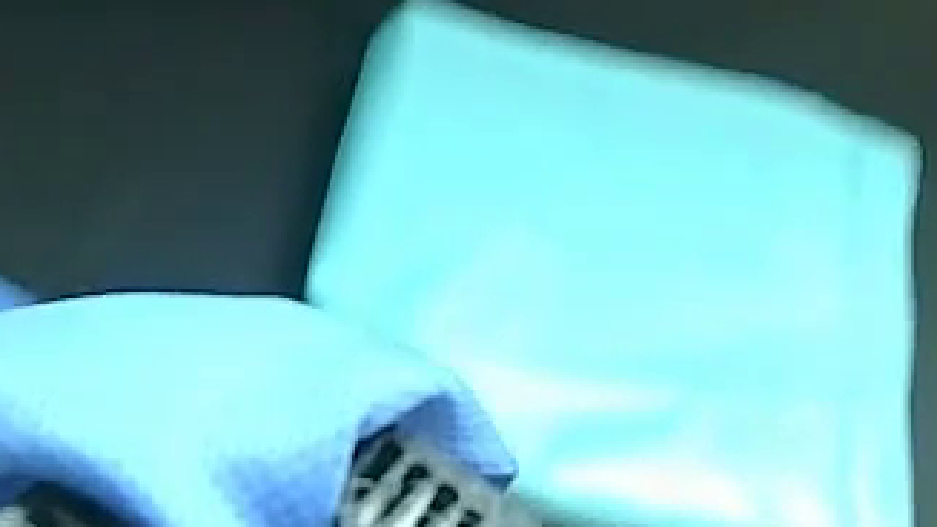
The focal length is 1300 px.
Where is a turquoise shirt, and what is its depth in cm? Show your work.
Position in the image: (637, 296)
Edge pixels: (316, 242), (910, 393)
Apparent span = √((910 - 316)² + (393 - 242)²) = 613 px
Real span ≈ 17.5 cm
Distance = focal length · real span / apparent span = 1300 · 17.5 / 613 = 37.1 cm
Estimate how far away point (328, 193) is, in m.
0.388
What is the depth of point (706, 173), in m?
0.388
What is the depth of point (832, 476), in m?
0.353
